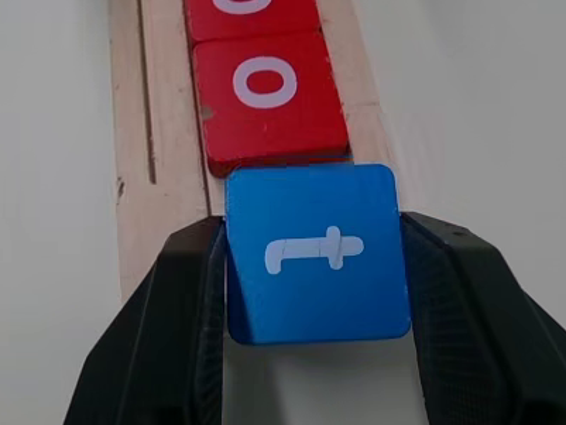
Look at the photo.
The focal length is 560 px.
Query: will need to grip the blue block at column 312, row 230, how wide is it
Result: roughly 29 mm
